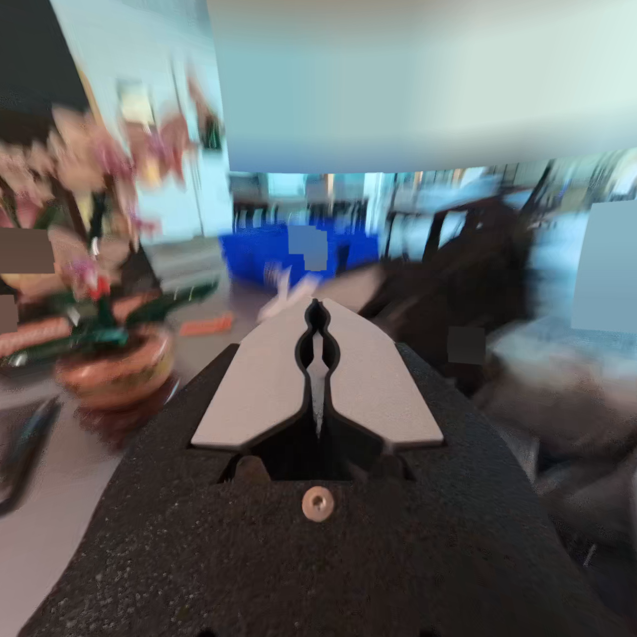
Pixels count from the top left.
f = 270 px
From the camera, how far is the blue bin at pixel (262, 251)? 51.3 centimetres
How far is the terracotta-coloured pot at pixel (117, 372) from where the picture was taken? 20.1 centimetres
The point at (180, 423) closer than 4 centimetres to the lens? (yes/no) No
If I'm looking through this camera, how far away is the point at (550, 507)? 21.5 centimetres
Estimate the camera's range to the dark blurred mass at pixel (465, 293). 16.2 centimetres
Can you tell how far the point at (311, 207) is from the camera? 317.6 centimetres
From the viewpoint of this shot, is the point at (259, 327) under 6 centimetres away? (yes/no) No
